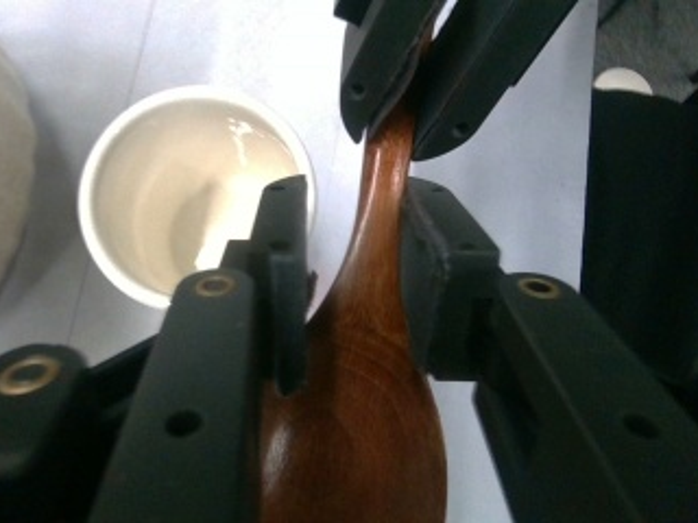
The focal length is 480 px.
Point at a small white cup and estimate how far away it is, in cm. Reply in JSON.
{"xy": [197, 147], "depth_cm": 15.3}
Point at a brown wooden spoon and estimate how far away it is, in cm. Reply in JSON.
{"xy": [352, 441], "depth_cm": 8.5}
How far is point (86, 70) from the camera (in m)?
0.206
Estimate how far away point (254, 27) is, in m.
0.212
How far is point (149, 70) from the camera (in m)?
0.207
